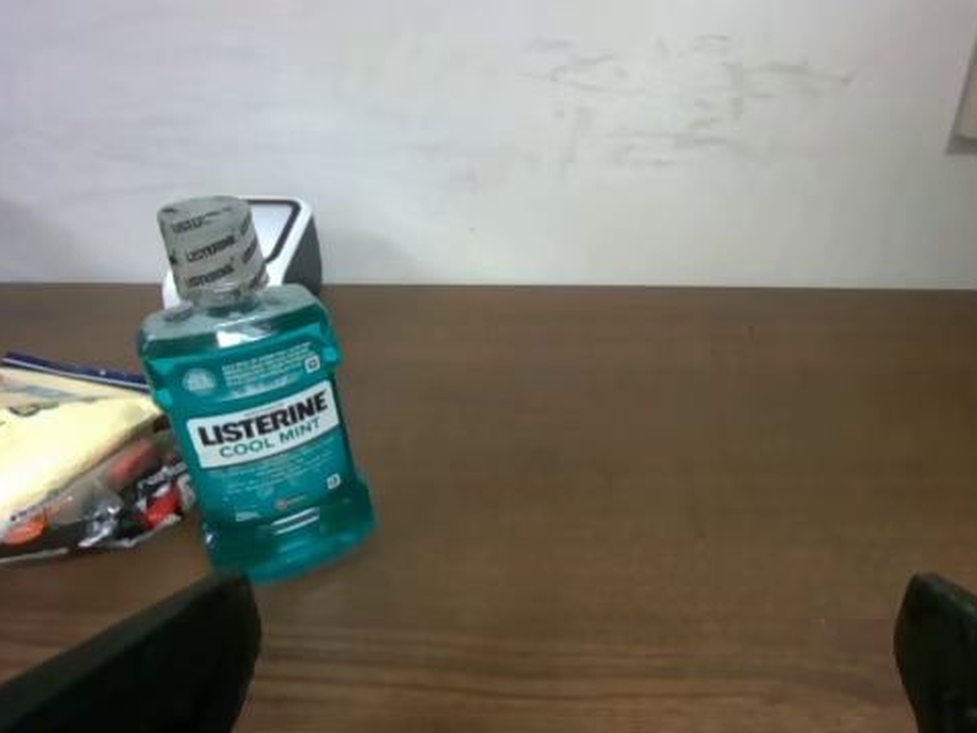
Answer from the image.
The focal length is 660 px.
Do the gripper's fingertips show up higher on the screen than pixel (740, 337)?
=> No.
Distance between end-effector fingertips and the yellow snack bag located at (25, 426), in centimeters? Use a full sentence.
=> From the end effector fingertips to the yellow snack bag located at (25, 426) it is 33.2 cm.
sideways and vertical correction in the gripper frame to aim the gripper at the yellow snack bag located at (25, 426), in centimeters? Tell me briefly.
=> It's 25.8 cm left and 8.3 cm down.
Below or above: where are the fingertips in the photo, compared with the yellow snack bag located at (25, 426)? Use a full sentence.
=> The fingertips appear below the yellow snack bag located at (25, 426) in the photo.
